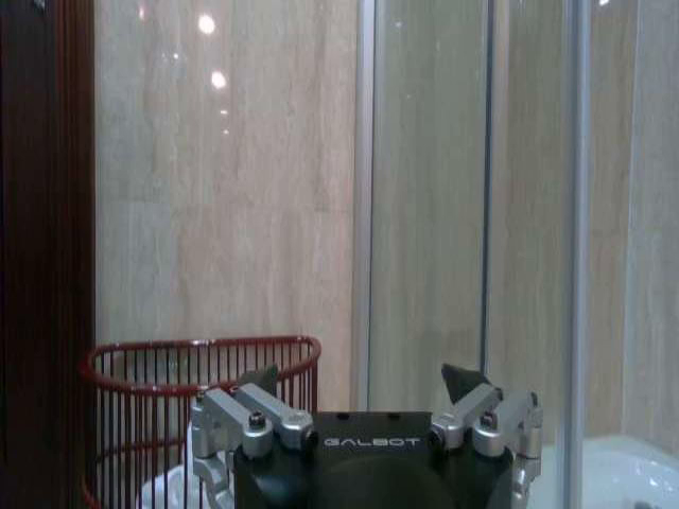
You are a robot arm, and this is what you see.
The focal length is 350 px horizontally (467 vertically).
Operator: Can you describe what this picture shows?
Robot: It shows my gripper facing a pale tiled wall in what looks like a bathroom, with a red slatted basket on the left and a glass enclosure on the right.
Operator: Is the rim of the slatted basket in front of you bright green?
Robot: No, the basket's rim is red, not green.
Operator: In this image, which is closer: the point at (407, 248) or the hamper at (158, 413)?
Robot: Comparing the point at (407, 248) and the hamper at (158, 413), the smaller distance from the camera belongs to the hamper at (158, 413).
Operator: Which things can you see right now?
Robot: I can see a red slatted basket, glass panels with metal frames, pale stone-like walls, dark wood on the left, a glossy white basin-like surface, and my gripper.
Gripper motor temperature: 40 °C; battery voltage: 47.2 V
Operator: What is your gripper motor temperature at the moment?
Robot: My gripper motor temperature is 40 °C.
